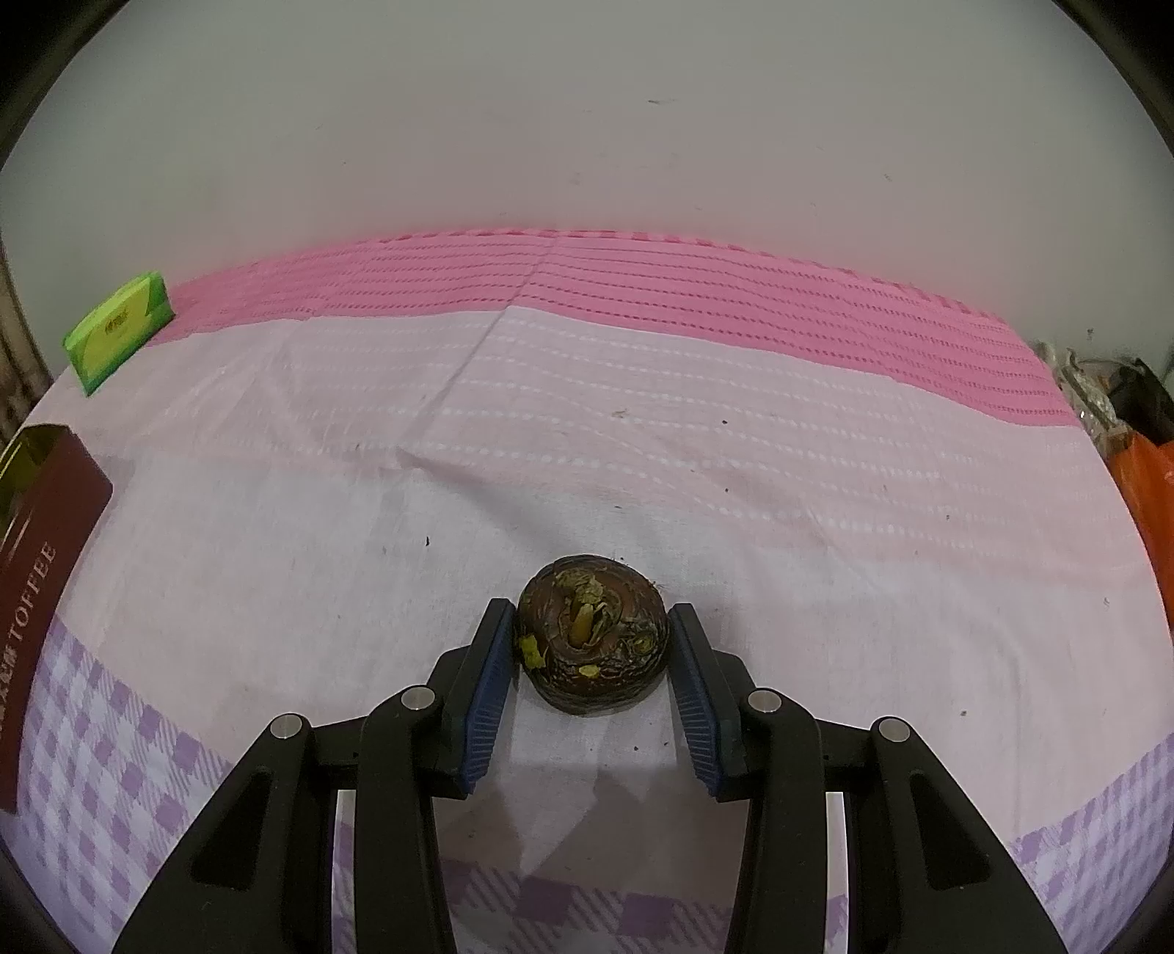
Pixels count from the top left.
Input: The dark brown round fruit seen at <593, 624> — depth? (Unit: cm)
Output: In camera coordinates, the dark brown round fruit seen at <593, 624> has a depth of 10.3cm.
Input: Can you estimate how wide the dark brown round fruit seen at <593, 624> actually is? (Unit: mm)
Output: The dark brown round fruit seen at <593, 624> is roughly 38mm across.
